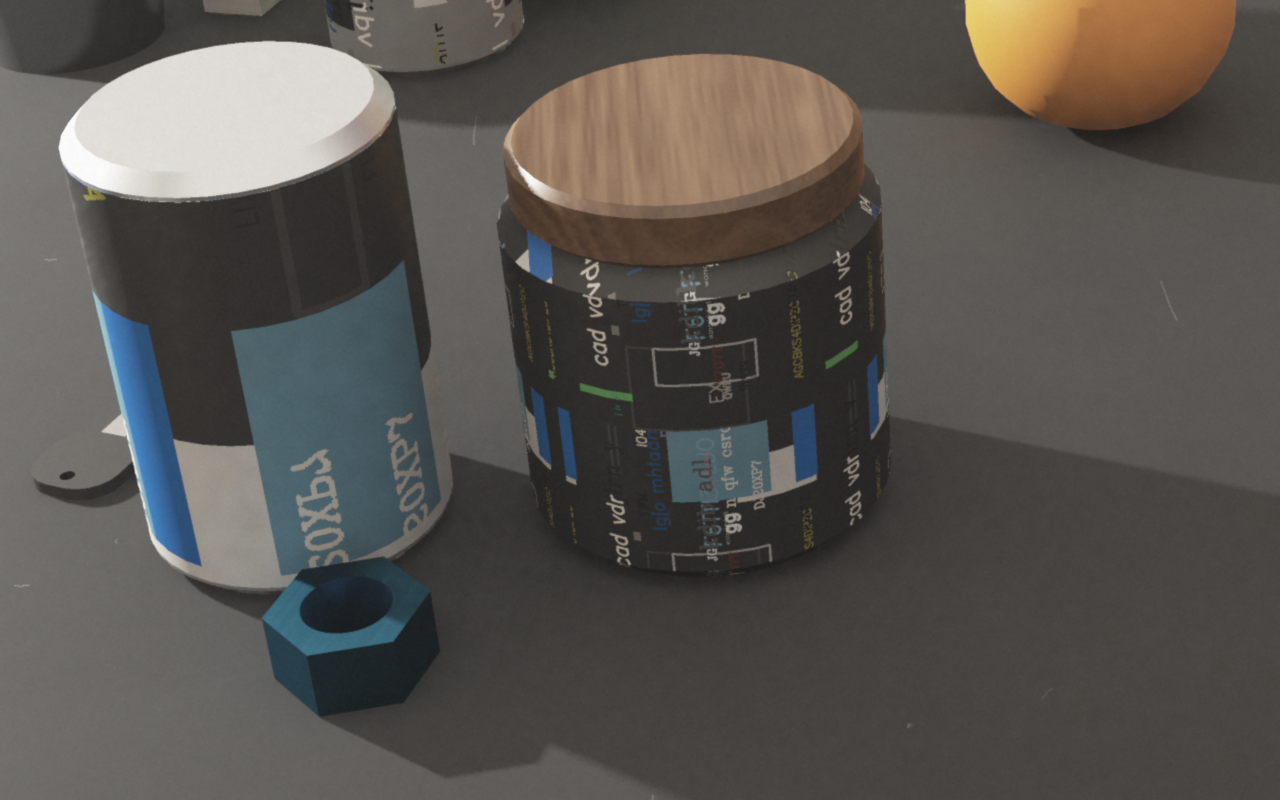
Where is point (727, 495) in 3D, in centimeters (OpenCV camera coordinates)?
(1.9, 2.1, 53.6)

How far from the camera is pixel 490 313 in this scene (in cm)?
66.7

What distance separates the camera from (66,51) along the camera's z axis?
0.83 m

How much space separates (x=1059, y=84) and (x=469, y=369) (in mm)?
193

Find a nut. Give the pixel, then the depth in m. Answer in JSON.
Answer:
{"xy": [351, 636], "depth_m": 0.519}

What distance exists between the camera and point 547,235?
0.52 m

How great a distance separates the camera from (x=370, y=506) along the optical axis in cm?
55.4

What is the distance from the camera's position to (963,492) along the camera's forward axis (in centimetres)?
57.4

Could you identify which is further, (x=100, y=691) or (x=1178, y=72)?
(x=1178, y=72)

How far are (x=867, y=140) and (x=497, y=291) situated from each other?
0.13 metres

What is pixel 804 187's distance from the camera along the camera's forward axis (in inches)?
20.05

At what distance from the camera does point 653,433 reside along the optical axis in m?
0.53

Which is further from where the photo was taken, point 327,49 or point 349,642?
point 327,49

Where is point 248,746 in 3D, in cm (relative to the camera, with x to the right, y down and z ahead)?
(-8.4, 7.4, 51.7)

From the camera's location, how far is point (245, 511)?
0.55 meters

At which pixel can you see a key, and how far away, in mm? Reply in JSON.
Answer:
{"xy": [85, 464], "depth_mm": 612}

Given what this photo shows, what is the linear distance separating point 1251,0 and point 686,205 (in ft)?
1.20

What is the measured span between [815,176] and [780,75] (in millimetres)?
50

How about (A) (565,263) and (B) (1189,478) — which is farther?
(B) (1189,478)
